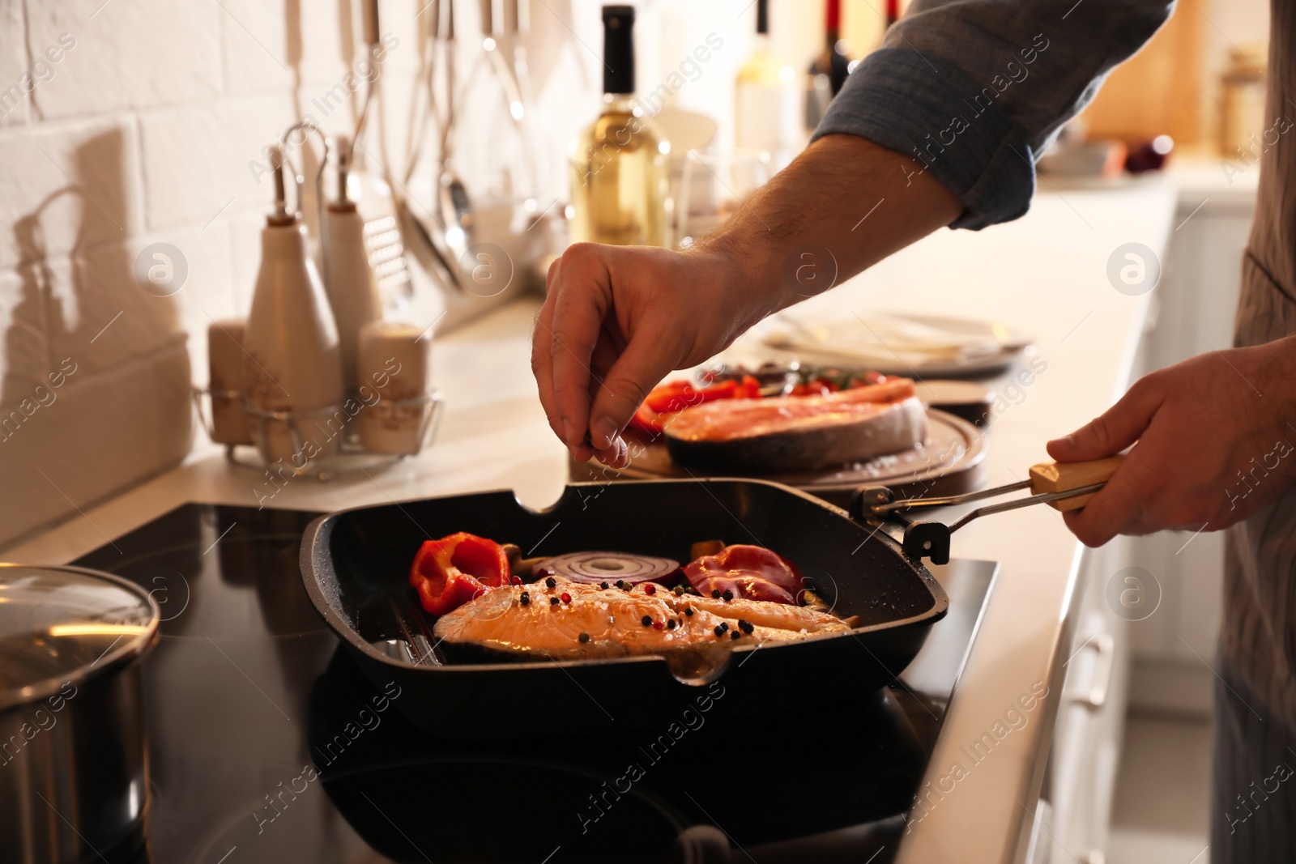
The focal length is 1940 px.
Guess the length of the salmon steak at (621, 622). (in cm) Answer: 18.0 centimetres
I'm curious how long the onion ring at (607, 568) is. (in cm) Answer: 7.1 centimetres
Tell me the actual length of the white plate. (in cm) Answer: 20.2 centimetres
